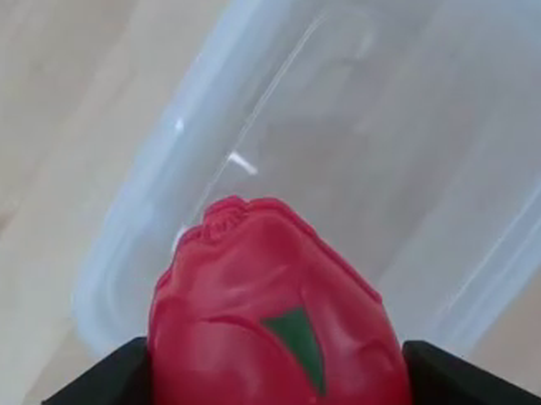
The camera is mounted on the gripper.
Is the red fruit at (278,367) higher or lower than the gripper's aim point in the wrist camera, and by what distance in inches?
up: 0.5 inches
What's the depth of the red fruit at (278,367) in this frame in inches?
3.4 inches
